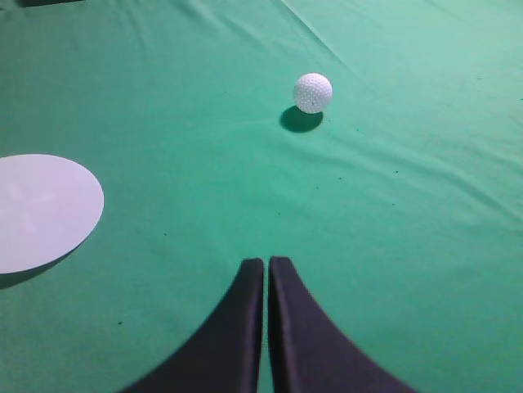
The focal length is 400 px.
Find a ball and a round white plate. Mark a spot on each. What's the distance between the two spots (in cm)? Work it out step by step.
Ball: at (313, 89), depth ≈ 39.0 cm
Round white plate: at (51, 198), depth ≈ 32.0 cm
Difference across the image ≈ 23.9 cm
Depth difference = 39.0 - 32.0 = 7.0 cm
Distance = √(difference across the image² + depth difference²) = √(23.9² + 7.0²) = 24.9 cm
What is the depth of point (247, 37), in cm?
53.3
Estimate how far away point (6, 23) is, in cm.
53.5
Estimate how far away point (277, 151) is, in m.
0.38
